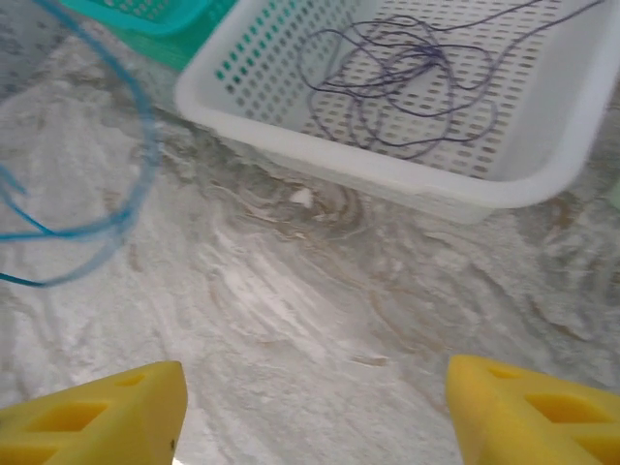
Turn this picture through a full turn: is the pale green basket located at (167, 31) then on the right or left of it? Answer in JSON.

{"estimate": "left"}

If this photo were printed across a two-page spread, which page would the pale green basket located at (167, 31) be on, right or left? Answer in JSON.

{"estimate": "left"}

